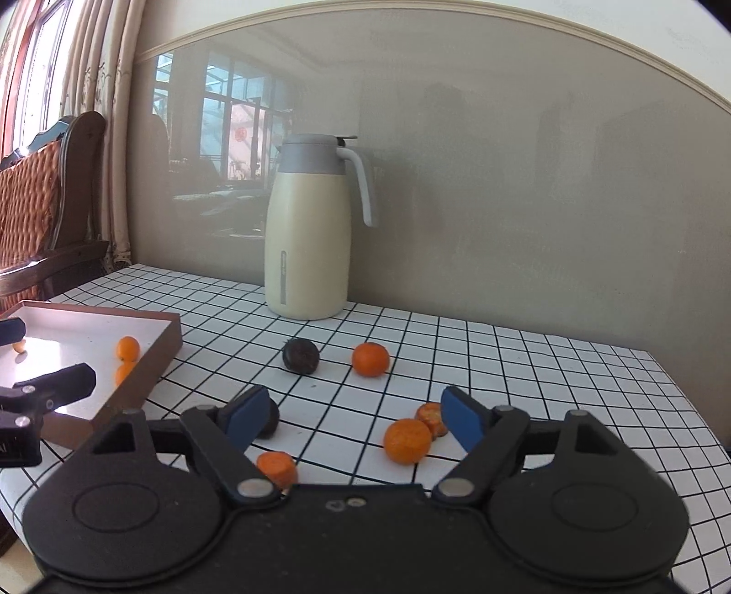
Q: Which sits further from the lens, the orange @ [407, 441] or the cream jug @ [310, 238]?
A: cream jug
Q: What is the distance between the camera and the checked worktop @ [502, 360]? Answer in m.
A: 0.433
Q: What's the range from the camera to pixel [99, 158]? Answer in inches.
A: 23.7
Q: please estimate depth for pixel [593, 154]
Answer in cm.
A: 41.7
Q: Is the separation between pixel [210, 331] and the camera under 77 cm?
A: yes
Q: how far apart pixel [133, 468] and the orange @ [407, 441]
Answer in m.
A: 0.227
